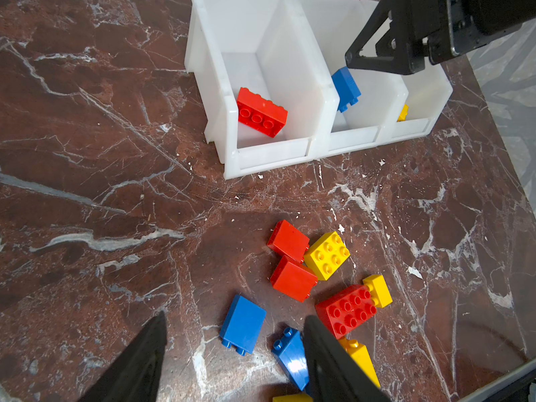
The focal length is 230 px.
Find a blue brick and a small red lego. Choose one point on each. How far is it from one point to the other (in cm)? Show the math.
Blue brick: at (245, 317), depth ≈ 21.7 cm
Small red lego: at (292, 279), depth ≈ 23.6 cm
Difference in the image plane ≈ 5.7 cm
Depth difference = 23.6 - 21.7 = 1.9 cm
Distance = √(difference in the image plane² + depth difference²) = √(5.7² + 1.9²) = 6.0 cm
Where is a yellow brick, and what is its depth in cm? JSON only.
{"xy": [328, 253], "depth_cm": 26.2}
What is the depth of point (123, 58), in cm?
26.1
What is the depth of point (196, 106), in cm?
27.6
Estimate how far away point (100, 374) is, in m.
0.184
